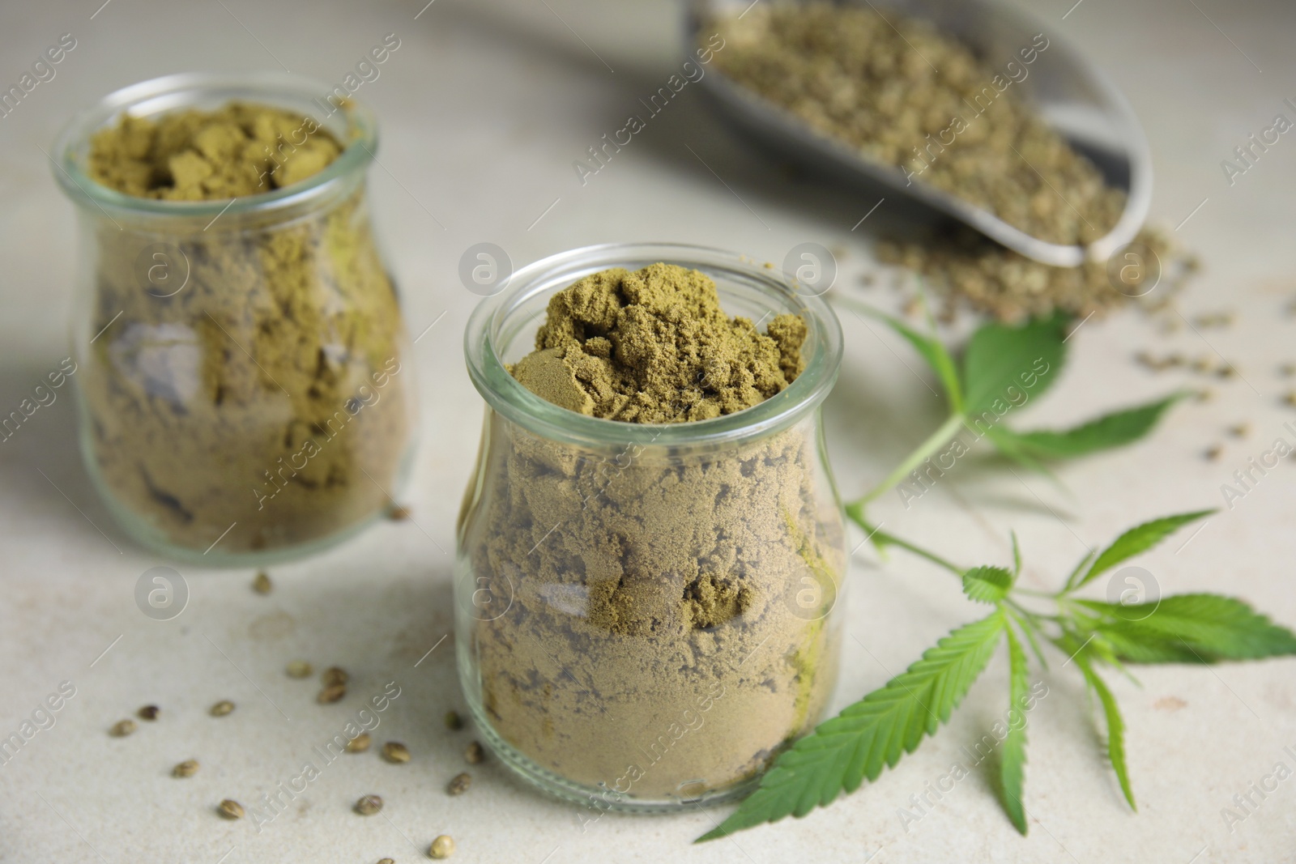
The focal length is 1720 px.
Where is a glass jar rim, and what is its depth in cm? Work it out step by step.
Pixel: (648, 433)
Endpoints: (464, 345), (840, 355)
Apparent size = √((840 - 464)² + (355 - 345)²) = 376 px
Actual size ≈ 5.5 cm
Distance from the camera = focal length × actual size / apparent size = 1720 × 5.5 / 376 = 25.2 cm
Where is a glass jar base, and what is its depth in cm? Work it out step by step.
Pixel: (213, 552)
Endpoints: (114, 518), (376, 521)
Apparent size = √((376 - 114)² + (521 - 518)²) = 262 px
Actual size ≈ 4.7 cm
Distance from the camera = focal length × actual size / apparent size = 1720 × 4.7 / 262 = 30.9 cm
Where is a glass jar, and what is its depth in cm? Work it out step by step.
Pixel: (645, 563)
Endpoints: (641, 809), (658, 245)
Apparent size = √((658 - 641)² + (809 - 245)²) = 564 px
Actual size ≈ 8.2 cm
Distance from the camera = focal length × actual size / apparent size = 1720 × 8.2 / 564 = 25.0 cm
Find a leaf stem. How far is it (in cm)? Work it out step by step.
Pixel: (901, 543)
Endpoints: (846, 511), (962, 574)
Apparent size = √((962 - 846)² + (574 - 511)²) = 132 px
Actual size ≈ 2.4 cm
Distance from the camera = focal length × actual size / apparent size = 1720 × 2.4 / 132 = 31.3 cm
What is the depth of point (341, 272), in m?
0.296
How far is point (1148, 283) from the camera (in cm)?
38.8
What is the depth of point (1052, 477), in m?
0.333
